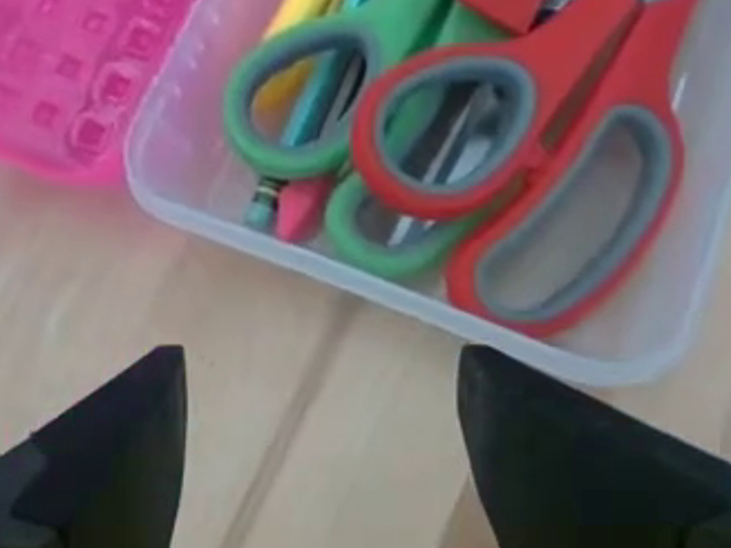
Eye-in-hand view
### What's the depth to the surface at <437, 517>?
7.0 inches

### What distance separates the surface at <336, 191> from the camera?
7.1 inches

### How far is it from the surface at <336, 399> over to the surface at <542, 211>?
2.7 inches

### i need the depth for the surface at <336, 399>
7.3 inches

